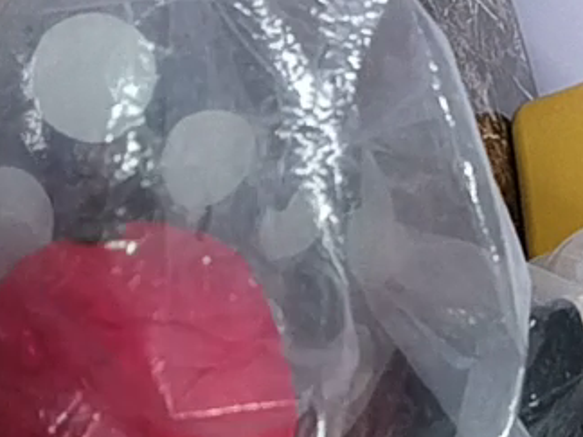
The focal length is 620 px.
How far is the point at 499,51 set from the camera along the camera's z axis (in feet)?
1.872

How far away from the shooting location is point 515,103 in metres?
0.581

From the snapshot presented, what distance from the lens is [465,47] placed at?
476 millimetres

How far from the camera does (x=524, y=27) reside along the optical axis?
2.500 ft

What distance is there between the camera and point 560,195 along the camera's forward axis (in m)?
0.490

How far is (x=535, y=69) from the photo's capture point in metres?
0.760

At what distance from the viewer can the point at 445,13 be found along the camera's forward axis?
17.76 inches
